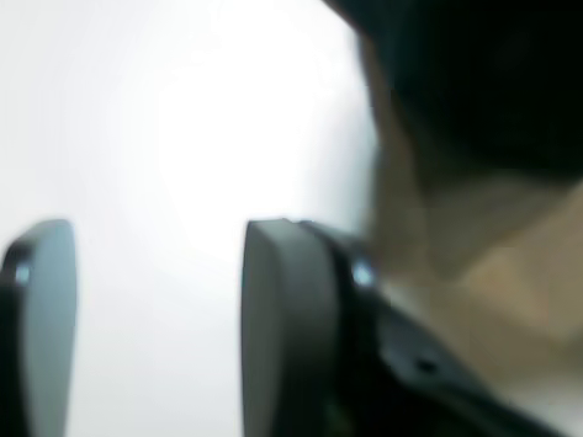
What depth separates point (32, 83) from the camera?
0.886 feet

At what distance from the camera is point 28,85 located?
26.9 cm

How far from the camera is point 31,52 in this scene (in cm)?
27.8

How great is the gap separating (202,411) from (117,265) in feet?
0.20

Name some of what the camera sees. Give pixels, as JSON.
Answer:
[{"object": "t-shirt", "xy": [573, 3]}]

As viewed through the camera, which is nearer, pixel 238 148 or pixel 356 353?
pixel 356 353

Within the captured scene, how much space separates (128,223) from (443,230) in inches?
4.46

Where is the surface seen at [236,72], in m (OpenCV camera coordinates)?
(-0.024, -0.059, 0.284)

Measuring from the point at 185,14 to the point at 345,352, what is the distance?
0.24 m

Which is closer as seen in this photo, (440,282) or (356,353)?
(356,353)

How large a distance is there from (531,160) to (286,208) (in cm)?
9.1

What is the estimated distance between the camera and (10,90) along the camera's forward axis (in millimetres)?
267

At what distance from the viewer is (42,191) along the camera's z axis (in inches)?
9.60

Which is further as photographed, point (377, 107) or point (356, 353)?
point (377, 107)

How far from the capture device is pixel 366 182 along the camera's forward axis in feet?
0.86

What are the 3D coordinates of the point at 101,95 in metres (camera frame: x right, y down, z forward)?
(-0.077, -0.050, 0.271)

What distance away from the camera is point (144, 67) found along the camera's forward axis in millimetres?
281

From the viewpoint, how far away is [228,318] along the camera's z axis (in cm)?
22.6
